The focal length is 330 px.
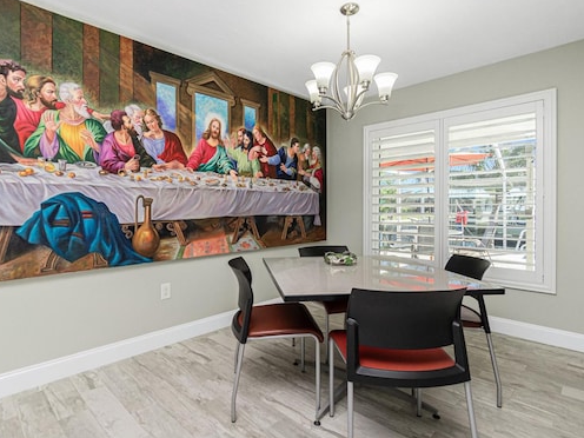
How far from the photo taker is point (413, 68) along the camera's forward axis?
334 cm

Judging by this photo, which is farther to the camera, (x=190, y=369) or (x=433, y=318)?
(x=190, y=369)

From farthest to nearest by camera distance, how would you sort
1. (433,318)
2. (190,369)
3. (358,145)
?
(358,145) > (190,369) > (433,318)

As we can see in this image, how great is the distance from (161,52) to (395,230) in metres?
3.01

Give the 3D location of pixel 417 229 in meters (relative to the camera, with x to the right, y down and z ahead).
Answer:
(1.35, 0.10, 3.78)

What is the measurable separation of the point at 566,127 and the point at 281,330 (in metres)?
2.94

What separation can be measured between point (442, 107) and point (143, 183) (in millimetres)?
3059

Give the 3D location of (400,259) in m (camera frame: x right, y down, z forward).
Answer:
(0.88, 0.33, 2.84)

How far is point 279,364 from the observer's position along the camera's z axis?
2567mm

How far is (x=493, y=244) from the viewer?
3306 mm

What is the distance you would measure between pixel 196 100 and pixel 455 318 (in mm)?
2607

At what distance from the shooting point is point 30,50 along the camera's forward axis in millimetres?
2014

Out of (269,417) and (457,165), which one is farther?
(457,165)

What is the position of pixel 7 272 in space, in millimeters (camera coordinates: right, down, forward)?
(-1789, 335, 1968)

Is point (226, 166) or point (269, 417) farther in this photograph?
point (226, 166)

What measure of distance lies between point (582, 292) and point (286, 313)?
2.51 meters

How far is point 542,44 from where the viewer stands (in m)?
2.94

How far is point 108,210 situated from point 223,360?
4.74 feet

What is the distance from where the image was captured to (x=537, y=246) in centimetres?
312

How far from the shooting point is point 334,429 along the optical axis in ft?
6.03

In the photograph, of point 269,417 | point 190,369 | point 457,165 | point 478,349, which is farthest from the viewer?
point 457,165

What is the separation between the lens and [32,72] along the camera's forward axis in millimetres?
2023

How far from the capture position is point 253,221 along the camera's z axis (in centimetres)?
352
